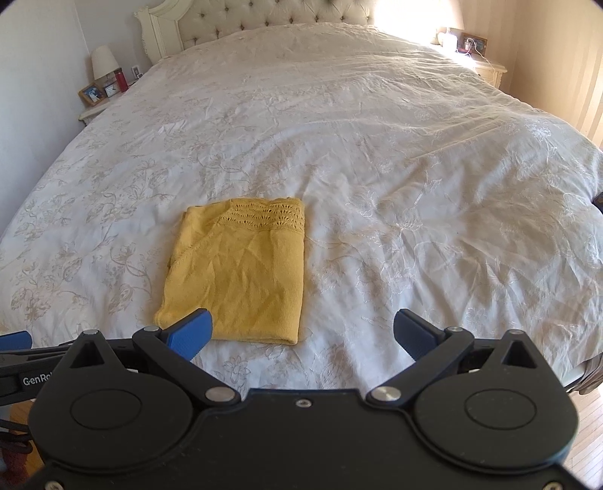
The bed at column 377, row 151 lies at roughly 54.5 cm from the camera.
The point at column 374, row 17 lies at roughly 129.2 cm from the camera.
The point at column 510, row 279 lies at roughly 31.6 cm from the camera.
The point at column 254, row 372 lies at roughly 30.1 cm from the camera.
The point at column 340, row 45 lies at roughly 110.3 cm from the camera.
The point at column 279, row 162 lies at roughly 54.5 cm from the camera.
